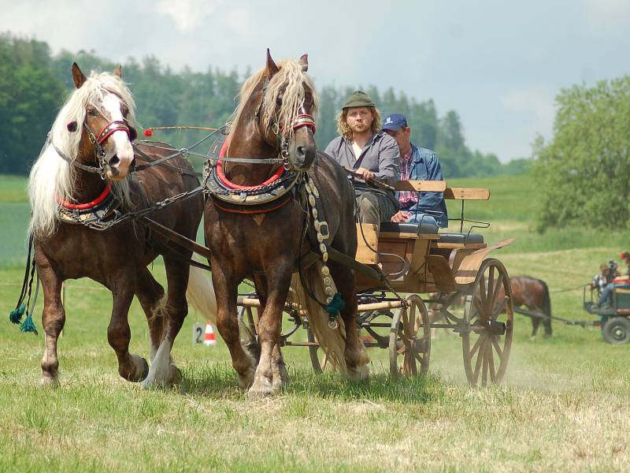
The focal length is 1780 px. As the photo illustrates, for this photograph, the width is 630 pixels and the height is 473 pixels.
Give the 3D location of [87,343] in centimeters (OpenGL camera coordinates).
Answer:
(-295, -138, -2314)

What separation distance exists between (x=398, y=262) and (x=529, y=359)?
9.74 metres

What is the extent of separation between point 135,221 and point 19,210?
50384mm

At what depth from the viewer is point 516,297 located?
42.7 meters

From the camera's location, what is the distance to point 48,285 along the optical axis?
12.2 m

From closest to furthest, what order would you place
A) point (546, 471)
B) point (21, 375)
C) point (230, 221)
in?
point (546, 471) < point (230, 221) < point (21, 375)

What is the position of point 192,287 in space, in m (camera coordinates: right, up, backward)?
(-1.11, -0.46, -16.19)

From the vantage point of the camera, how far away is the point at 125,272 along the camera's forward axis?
40.8ft

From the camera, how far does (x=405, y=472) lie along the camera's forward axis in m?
8.37

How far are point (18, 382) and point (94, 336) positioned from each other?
47.8ft

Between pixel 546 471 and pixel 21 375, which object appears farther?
pixel 21 375

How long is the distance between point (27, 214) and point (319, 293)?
47193 mm

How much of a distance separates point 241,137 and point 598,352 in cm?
1961

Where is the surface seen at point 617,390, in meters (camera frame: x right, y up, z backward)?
(2.60, -1.32, -15.34)

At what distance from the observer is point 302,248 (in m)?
12.7

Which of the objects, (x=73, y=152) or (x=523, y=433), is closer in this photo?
(x=523, y=433)

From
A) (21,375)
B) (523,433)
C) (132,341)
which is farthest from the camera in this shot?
(132,341)

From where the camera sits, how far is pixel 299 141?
11201 millimetres

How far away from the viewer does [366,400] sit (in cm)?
1199

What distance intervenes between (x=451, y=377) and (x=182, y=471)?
9630mm

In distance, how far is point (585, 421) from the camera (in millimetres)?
10735

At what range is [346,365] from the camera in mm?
14330

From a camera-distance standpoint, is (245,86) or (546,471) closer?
(546,471)
